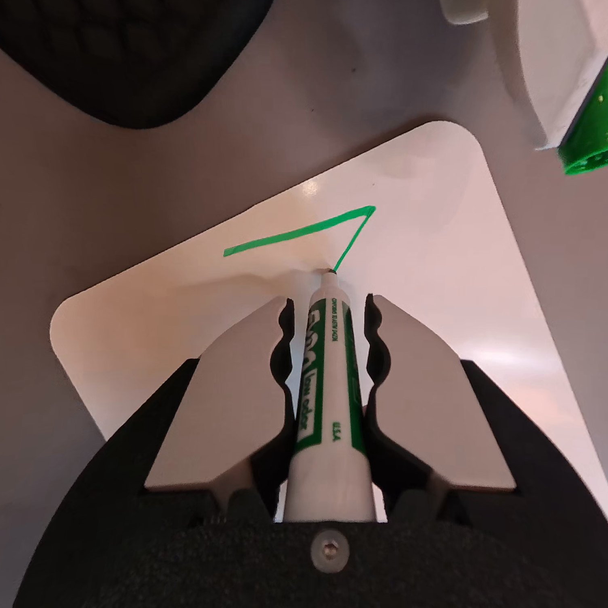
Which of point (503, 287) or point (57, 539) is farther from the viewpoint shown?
point (503, 287)

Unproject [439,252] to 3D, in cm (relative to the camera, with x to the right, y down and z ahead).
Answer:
(6.6, -2.4, 15.6)

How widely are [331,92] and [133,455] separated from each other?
0.163m

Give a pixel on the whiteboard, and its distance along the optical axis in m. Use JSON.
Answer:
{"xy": [467, 312], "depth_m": 0.157}

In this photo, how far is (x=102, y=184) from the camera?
0.168 meters

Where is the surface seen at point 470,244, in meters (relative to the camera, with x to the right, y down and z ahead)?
(0.082, -0.028, 0.155)

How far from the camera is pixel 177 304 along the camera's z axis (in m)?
0.168

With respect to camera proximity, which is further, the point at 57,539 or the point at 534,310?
the point at 534,310

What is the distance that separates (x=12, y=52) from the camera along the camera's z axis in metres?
0.155

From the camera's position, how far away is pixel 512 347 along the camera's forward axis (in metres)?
0.156

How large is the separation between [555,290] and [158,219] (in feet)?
0.649

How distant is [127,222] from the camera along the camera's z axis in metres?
0.169

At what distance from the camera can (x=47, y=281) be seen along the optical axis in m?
0.174

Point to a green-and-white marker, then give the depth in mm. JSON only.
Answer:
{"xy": [328, 387], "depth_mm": 81}

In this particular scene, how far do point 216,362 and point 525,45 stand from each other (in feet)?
0.346

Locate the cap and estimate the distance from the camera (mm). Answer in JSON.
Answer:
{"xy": [602, 118], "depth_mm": 75}

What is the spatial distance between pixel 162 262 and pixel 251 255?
1.71 inches

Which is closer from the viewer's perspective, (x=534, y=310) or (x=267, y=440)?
(x=267, y=440)

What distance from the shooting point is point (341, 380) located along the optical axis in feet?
0.275

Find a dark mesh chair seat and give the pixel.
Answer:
(109, 17)

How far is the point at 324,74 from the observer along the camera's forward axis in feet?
0.513
